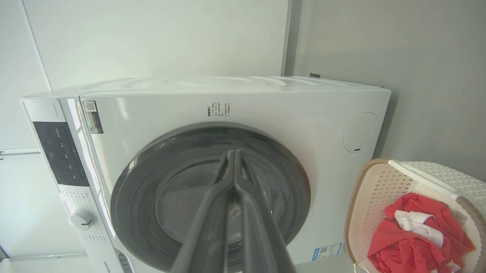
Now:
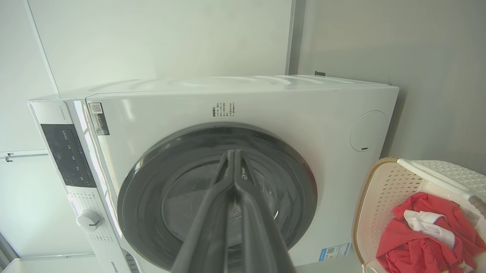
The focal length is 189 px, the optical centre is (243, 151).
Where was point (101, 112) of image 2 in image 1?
[95, 110]
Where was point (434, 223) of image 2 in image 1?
[424, 223]
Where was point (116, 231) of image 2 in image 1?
[109, 231]
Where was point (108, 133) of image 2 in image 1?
[101, 132]
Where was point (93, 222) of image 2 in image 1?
[86, 221]
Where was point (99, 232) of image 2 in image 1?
[92, 232]
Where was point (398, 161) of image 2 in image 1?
[389, 162]
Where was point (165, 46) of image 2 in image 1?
[161, 45]
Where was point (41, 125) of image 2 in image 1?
[33, 122]
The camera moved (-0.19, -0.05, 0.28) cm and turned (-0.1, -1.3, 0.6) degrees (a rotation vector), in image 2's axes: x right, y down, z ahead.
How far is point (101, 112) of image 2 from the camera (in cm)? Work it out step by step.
Same point in image 1: (95, 110)
Lens distortion: small
With the camera's turn undone = (95, 110) rotated by (0.1, 1.3, -0.6) degrees = (101, 112)
Disparity in x = 101 - 101 = 0 px, too small to triangulate
Depth by eye ≈ 35.8 cm
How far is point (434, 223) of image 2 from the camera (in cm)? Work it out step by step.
Same point in image 1: (424, 223)
Lens distortion: too large to triangulate
Depth by eye ≈ 34.6 cm
